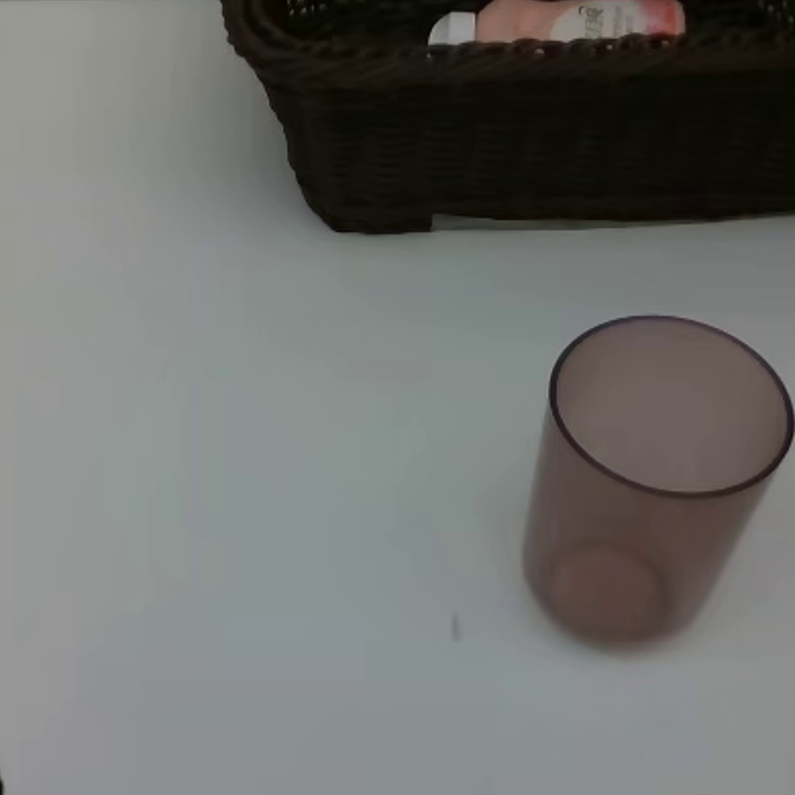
[request] If the mauve cup switched sides relative to the gripper, would it end up on the camera's left?
[reply] Yes
[request] In photo terms, if a rope tied to the mauve cup is pulled leftwards, does the mauve cup move toward the centre or away from the centre?
[reply] Toward the centre
